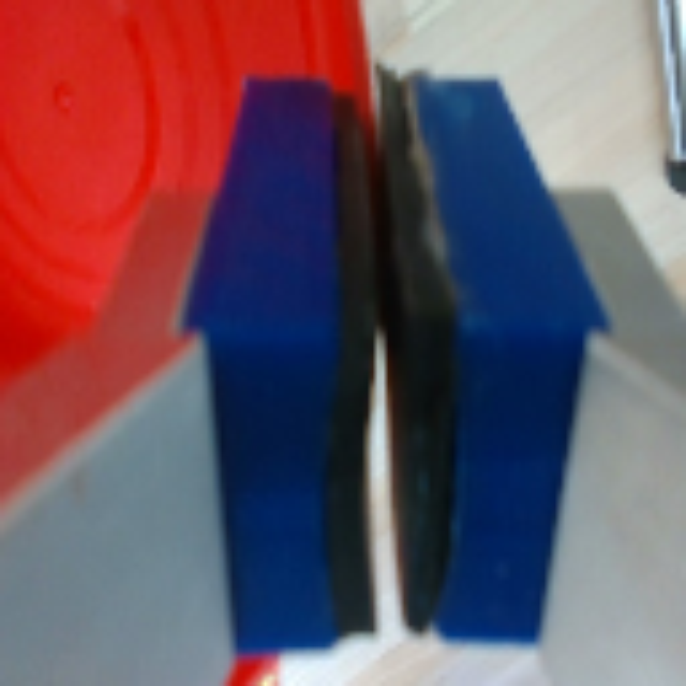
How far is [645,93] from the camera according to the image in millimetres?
403

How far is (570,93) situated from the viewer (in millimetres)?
395

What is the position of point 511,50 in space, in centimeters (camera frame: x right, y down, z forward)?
(9.6, -12.4, 38.1)

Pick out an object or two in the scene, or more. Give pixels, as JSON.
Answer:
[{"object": "red bowl", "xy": [120, 190]}]

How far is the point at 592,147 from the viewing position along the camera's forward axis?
408 mm

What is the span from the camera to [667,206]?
429mm

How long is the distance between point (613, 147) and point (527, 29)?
0.266 feet

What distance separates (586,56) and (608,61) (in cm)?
1.4

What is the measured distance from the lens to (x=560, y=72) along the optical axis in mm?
390

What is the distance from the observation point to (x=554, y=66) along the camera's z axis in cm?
38.8

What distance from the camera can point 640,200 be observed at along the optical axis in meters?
0.424

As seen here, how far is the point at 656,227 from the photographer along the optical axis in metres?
0.432

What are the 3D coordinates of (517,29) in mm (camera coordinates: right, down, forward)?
(98, -132, 378)
